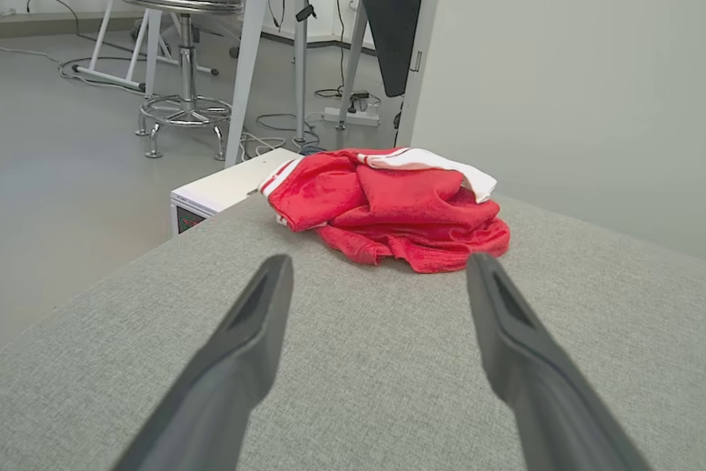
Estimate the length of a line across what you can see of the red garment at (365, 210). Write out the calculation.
True span ≈ 19.5 cm
Opposite edges: (275, 210), (498, 210)
Span in pixels = 498 − 275 = 223 px
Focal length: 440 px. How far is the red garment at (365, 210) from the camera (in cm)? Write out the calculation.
Depth = focal length × true span ÷ span in pixels = 440 × 19.5 ÷ 223 = 38.5 cm
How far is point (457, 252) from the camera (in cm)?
36.5
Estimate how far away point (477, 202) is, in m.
0.40
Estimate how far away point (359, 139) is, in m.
1.71
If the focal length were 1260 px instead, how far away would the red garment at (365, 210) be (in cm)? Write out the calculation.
Depth = focal length × true span ÷ span in pixels = 1260 × 19.5 ÷ 223 = 110.2 cm
